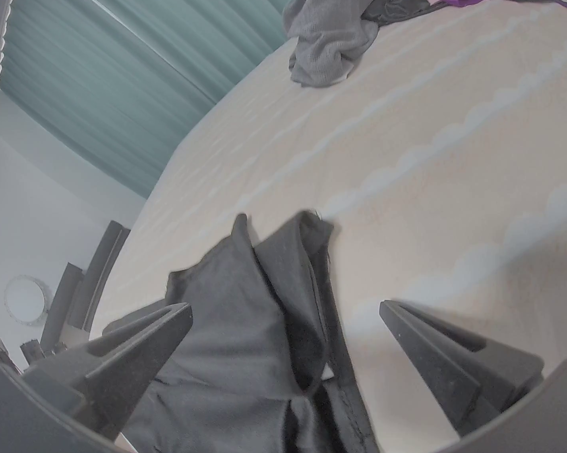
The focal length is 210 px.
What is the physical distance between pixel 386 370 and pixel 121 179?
2923 mm

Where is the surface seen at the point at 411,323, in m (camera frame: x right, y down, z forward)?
(0.049, 0.038, 0.068)

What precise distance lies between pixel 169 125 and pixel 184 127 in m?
0.16

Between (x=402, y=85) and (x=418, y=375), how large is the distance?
21.6 centimetres

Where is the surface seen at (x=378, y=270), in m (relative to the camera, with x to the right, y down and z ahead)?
(0.051, 0.025, 0.105)

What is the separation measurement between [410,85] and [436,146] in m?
0.09

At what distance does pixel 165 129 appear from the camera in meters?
1.61

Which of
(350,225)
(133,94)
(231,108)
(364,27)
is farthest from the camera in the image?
(133,94)

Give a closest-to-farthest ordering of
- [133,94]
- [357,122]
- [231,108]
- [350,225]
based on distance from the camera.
[350,225] < [357,122] < [231,108] < [133,94]

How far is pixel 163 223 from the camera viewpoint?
0.46 meters

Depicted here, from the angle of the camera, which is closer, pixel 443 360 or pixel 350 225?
pixel 443 360

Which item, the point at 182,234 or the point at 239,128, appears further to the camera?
the point at 239,128

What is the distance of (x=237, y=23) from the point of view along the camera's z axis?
939 millimetres

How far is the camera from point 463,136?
96mm

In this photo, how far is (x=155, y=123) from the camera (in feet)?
5.09

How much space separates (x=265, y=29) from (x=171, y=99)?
37.06 inches

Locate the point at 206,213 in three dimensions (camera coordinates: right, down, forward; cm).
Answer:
(-11.4, -1.8, 29.3)

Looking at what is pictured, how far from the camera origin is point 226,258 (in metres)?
0.19

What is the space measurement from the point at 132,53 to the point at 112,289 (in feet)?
5.50

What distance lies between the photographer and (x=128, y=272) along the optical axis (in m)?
0.52

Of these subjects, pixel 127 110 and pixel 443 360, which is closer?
pixel 443 360

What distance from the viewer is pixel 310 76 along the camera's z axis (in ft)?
0.77

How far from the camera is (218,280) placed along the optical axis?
0.18 m
